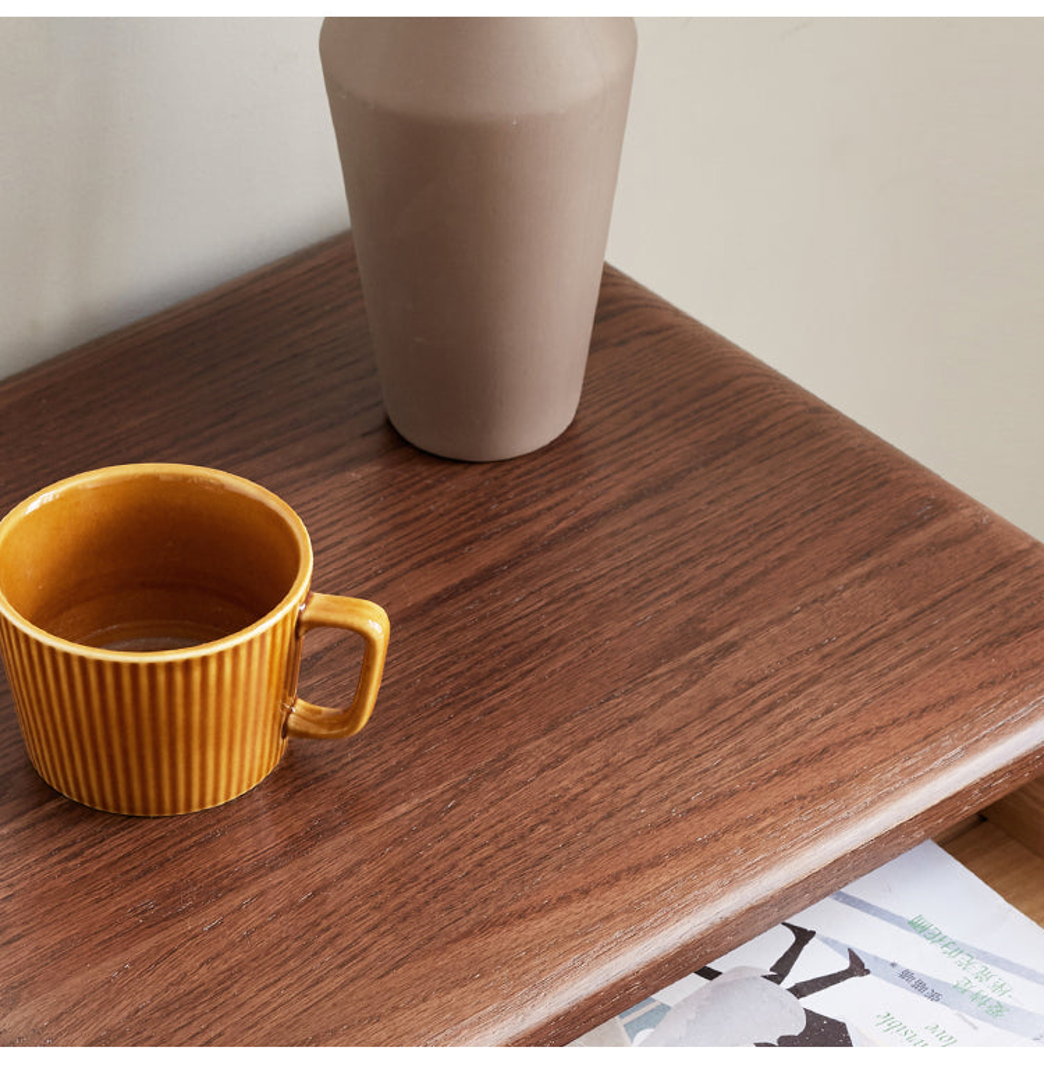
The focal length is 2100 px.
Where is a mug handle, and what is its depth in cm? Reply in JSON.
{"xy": [368, 674], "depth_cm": 67.3}
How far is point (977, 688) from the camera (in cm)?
73.2
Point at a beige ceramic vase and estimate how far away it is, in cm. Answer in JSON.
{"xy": [479, 210], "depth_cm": 72.9}
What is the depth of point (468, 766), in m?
0.700
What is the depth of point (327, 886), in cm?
66.3
